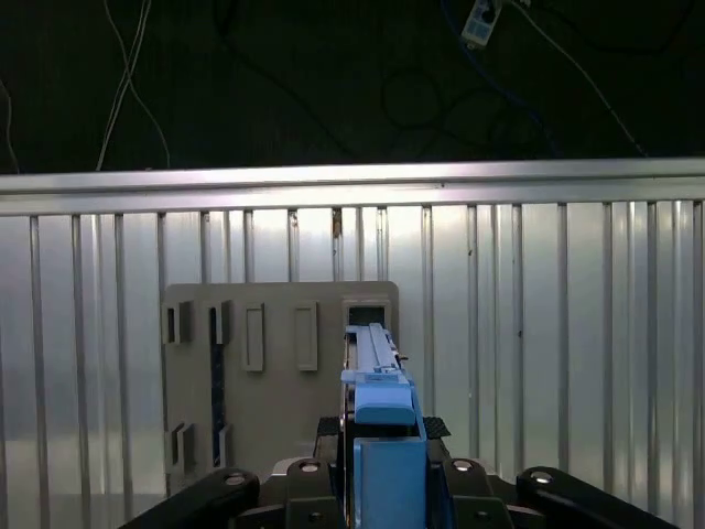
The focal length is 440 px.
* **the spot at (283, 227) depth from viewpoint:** 39.3 centimeters
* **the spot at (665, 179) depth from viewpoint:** 38.1 centimeters
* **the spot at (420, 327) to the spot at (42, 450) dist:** 37.0 centimeters
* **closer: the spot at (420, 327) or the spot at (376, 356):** the spot at (376, 356)
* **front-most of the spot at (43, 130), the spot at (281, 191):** the spot at (281, 191)
